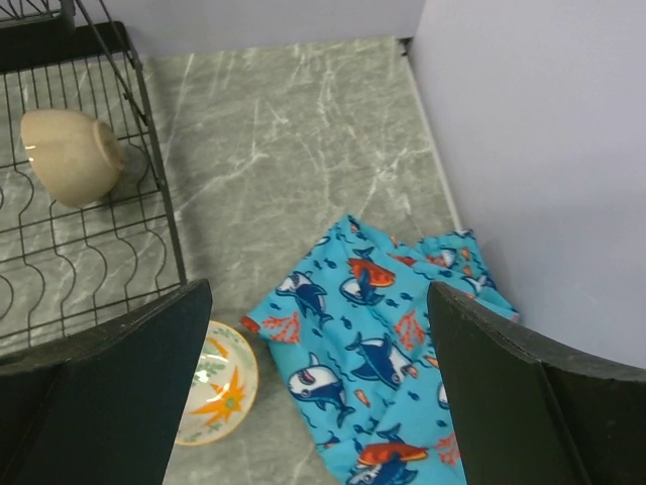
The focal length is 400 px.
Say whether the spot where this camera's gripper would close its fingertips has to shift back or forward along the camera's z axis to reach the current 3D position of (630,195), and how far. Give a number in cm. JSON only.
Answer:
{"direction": "forward", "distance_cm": 16.4}

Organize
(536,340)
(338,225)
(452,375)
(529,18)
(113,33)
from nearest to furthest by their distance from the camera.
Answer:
(536,340)
(452,375)
(529,18)
(338,225)
(113,33)

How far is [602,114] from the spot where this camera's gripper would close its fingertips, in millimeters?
315

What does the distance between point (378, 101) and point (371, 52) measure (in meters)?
0.097

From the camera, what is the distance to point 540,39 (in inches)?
14.87

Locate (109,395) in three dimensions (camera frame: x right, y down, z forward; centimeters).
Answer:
(-4.7, 3.3, 8.3)

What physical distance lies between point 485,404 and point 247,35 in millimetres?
635

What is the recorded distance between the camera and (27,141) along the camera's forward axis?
40.5 cm

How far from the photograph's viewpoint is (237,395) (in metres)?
0.430

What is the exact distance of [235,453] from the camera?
0.430 meters

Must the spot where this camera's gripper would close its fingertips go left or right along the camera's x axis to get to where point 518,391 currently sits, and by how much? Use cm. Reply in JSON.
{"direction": "right", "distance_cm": 4.1}

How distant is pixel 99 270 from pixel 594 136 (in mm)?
545

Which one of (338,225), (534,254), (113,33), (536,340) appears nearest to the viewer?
(536,340)

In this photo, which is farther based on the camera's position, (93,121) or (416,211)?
(416,211)

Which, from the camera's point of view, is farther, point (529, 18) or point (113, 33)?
point (113, 33)

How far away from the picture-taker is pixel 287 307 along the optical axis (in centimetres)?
45.0

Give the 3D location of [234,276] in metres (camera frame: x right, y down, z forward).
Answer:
(-0.120, 0.045, 0.496)

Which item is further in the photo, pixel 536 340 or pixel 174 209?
pixel 174 209

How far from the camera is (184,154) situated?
548mm

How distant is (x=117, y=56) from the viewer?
0.584m

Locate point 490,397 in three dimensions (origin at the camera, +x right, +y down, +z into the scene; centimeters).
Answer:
(3.6, 3.6, 8.9)

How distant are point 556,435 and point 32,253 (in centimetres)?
58.1

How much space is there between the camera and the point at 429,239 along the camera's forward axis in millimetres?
482

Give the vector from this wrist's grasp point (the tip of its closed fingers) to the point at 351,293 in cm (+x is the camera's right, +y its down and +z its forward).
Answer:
(3.1, 4.7, 34.2)

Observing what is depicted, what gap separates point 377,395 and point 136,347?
39.0 cm

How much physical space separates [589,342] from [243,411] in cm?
34.6

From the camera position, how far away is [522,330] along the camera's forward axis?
94mm
